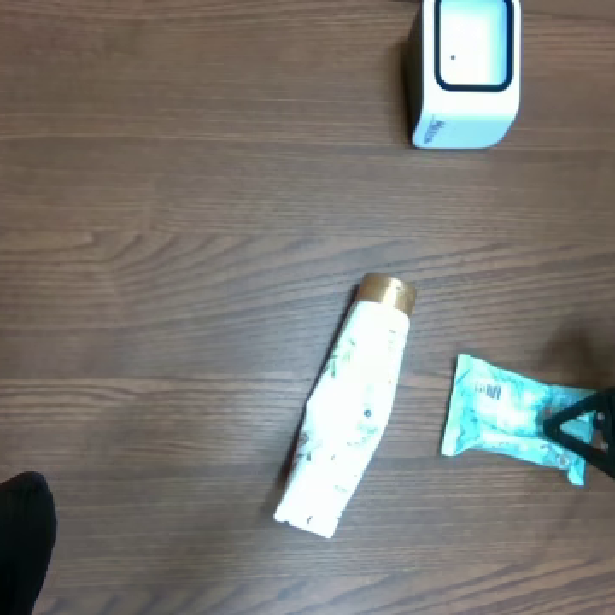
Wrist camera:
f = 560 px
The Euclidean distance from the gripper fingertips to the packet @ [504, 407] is 16.4 in.
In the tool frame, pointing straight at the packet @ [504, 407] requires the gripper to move down.
